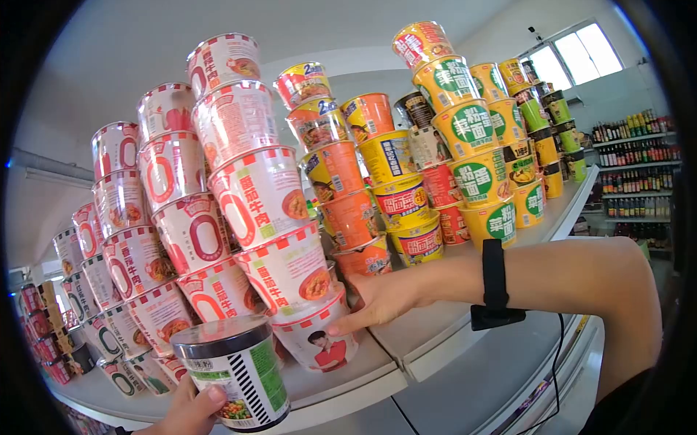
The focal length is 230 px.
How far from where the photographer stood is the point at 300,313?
27.6 centimetres

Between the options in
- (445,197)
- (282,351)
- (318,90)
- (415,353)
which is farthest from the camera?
(445,197)

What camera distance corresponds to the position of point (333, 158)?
0.46 meters

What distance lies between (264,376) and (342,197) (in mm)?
367

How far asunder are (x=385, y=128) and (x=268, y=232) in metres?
0.38

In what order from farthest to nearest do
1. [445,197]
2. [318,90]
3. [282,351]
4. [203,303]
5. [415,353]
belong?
[445,197], [318,90], [282,351], [203,303], [415,353]

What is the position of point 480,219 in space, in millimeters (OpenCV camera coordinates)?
(281, 4, 419)

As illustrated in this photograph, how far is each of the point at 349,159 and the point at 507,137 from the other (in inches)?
15.42

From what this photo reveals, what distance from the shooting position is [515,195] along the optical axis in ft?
1.50

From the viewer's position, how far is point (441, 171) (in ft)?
1.78

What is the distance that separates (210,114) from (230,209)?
0.423 ft

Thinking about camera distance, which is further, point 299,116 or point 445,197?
point 445,197

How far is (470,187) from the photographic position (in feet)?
1.38

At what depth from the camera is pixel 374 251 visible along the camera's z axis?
470 millimetres

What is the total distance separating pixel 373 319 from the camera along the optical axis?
0.25 m

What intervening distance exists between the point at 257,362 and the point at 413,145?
1.949 ft

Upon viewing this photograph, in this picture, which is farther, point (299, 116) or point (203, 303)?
point (299, 116)

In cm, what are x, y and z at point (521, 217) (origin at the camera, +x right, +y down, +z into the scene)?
(44.3, -0.1, 45.2)

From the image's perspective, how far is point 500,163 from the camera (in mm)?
382

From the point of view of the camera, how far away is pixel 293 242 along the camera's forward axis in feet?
0.88

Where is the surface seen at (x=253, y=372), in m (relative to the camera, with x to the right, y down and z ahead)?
(-0.084, 0.137, 0.151)

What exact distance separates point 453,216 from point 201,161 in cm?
58.2
